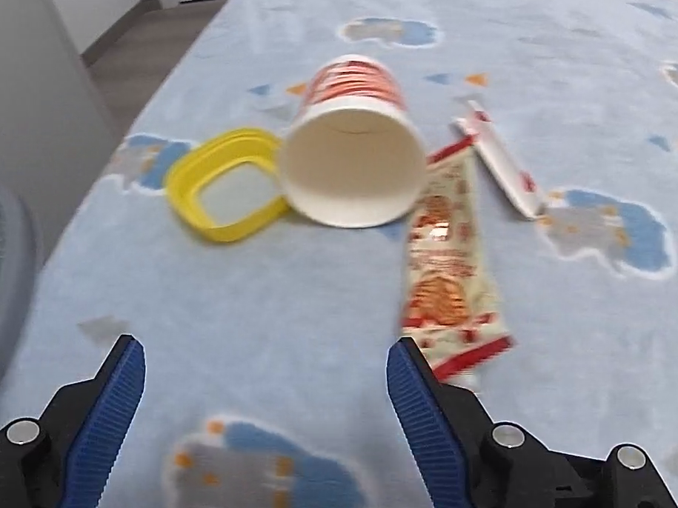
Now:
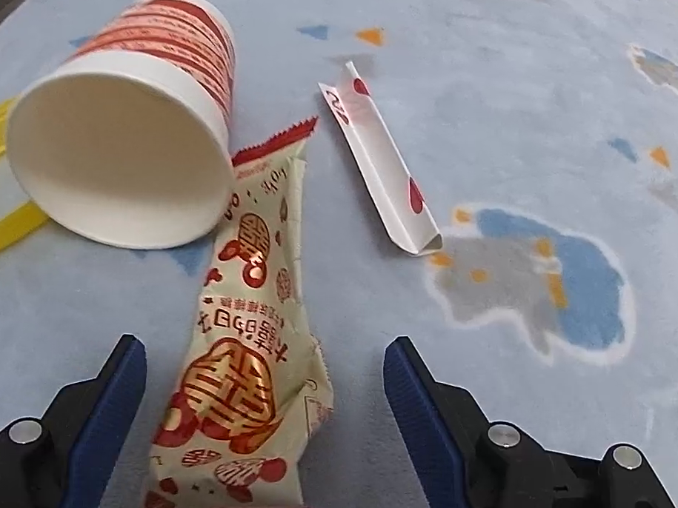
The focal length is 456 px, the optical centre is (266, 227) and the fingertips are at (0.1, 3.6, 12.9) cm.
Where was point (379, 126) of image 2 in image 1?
[497, 141]
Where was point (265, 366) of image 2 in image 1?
[458, 287]
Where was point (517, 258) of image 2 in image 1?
[594, 218]
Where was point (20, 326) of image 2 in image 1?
[275, 285]
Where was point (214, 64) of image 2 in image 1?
[403, 104]
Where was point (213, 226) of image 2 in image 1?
[411, 207]
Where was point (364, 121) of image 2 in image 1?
[487, 139]
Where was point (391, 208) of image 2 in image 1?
[513, 192]
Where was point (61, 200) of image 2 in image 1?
[307, 199]
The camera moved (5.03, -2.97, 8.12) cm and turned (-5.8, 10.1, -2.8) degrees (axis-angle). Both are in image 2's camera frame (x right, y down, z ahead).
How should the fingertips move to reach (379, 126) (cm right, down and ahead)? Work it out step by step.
In image 1: (497, 141)
Lens distortion: too large to triangulate
Estimated depth ≈ 16.0 cm
Right of the camera ≈ 4.1 cm
Down from the camera ≈ -3.7 cm
Offset = (right, down, depth) - fingertips = (4.1, -3.7, 16.0) - (0.1, 3.6, 12.9) = (4.0, -7.3, 3.1) cm
Between the fingers? no
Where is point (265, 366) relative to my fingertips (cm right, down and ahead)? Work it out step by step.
In image 1: (458, 287)
Lens distortion: noticeable, but triangulation still works here
With the camera's turn undone = (458, 287) rotated by (5.8, -10.1, 2.8) degrees = (366, 245)
Disparity in y = 245 - 366 = -121 px
Pixels from centre = 245 - 227 = 18 px
Depth = (focal length · move down - pixels from centre · move ahead) / disparity = (456 · (-2.97) - 18 · 8.12) / (-121) = (-1354.32 - 146.16) / (-121) = -1500.48 / (-121) = 12.4 cm
Right of the camera = (x - centre x) · depth / focal length = (265 - 266) · 12.4 / 456 = 0.0 cm
Down from the camera = (y - centre y) · depth / focal length = (366 - 227) · 12.4 / 456 = 3.8 cm
Offset = (right, down, depth) - fingertips = (0.0, 3.8, 12.4) - (0.1, 3.6, 12.9) = (-0.1, 0.2, -0.5) cm
Between the fingers? yes
